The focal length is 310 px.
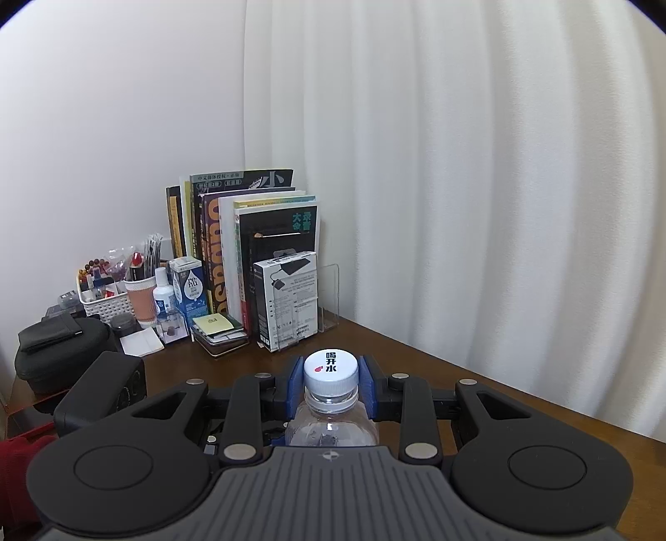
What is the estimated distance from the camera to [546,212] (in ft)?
1.140

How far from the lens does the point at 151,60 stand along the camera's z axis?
0.564 metres

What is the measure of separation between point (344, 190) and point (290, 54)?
38.2 centimetres

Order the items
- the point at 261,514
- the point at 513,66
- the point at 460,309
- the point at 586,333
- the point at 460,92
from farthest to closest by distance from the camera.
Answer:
the point at 460,309
the point at 460,92
the point at 586,333
the point at 513,66
the point at 261,514

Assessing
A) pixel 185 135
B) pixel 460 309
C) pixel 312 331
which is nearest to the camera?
pixel 460 309

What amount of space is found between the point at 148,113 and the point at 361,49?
547 millimetres

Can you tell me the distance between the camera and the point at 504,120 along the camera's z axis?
0.352 m

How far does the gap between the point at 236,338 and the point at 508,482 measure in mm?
519

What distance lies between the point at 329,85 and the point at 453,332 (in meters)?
0.528

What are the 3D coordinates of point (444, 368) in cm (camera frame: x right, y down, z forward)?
(17.7, 13.0, 46.1)

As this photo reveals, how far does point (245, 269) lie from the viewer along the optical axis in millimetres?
514

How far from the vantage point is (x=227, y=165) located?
2.639 feet

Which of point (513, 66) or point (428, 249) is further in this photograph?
point (428, 249)

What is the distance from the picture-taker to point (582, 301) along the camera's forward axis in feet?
1.112

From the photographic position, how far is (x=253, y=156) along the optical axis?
31.08 inches

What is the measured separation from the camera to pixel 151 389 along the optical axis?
16.00 inches

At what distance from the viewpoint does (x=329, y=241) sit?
636 millimetres

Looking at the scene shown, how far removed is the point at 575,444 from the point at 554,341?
0.437 metres

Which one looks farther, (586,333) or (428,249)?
(428,249)

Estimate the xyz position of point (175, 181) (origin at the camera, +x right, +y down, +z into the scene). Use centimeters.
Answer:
(-41.1, -27.4, 72.2)

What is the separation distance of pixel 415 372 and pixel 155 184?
2.424 feet

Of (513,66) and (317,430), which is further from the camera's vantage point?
(513,66)

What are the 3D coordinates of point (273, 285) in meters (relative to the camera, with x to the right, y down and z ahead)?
(-0.089, -0.001, 0.476)
